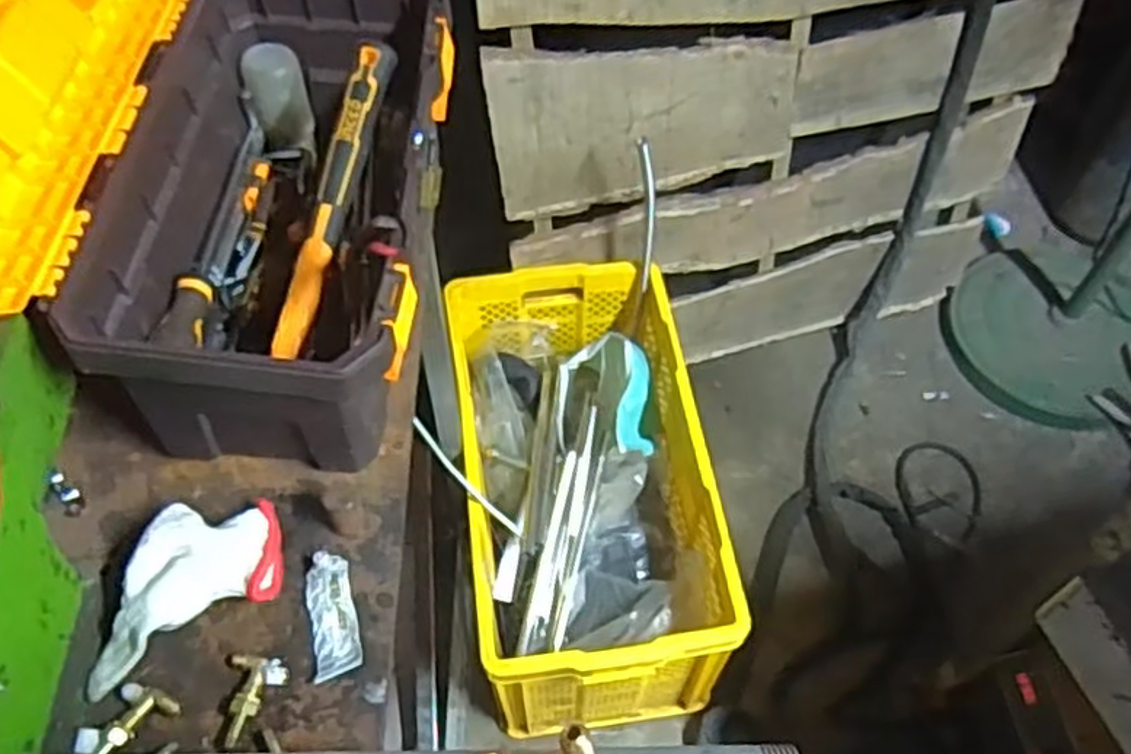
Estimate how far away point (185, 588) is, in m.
0.597
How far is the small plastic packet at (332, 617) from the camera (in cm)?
63.6
